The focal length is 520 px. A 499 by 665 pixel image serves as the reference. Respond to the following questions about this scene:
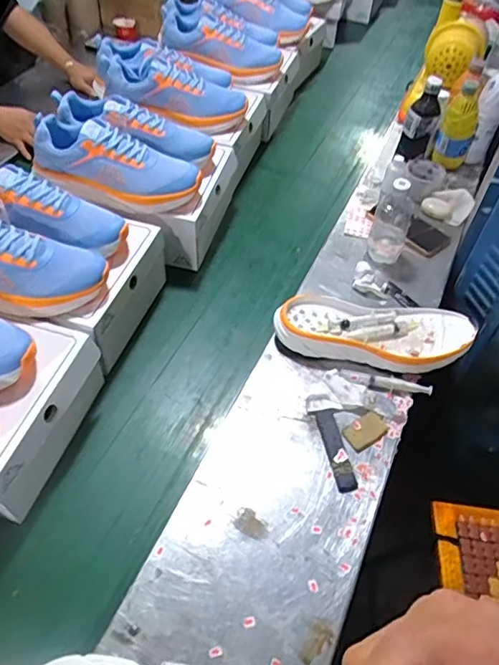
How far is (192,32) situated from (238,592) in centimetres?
124.8

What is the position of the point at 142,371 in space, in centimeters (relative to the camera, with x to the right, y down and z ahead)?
(-17.4, 6.3, 83.6)

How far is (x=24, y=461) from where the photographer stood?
621 mm

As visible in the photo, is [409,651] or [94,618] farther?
[94,618]

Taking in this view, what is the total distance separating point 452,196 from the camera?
1157 mm

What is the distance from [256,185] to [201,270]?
12.91 inches

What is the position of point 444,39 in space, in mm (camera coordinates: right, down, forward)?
(545, -822, 1444)

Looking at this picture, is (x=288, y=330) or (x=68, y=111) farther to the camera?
(x=68, y=111)

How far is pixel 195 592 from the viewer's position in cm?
61.2

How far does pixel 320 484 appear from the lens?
27.57 inches

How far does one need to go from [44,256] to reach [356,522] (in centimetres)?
55.4

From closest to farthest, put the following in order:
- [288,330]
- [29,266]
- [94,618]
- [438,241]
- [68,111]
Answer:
[94,618]
[29,266]
[288,330]
[68,111]
[438,241]

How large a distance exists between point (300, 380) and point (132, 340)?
0.953 feet

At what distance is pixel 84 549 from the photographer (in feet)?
2.137

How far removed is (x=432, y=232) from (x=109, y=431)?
2.408 feet

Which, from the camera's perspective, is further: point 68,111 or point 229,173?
point 229,173

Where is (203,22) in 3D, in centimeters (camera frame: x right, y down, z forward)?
(-11.2, -76.2, 126.8)

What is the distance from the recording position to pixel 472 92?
119.8 cm

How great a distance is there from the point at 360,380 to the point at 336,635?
0.348 m

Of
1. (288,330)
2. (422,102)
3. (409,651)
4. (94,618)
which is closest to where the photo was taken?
(409,651)

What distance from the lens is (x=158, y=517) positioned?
27.06 inches

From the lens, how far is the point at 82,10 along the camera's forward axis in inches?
67.71

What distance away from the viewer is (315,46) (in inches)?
65.72
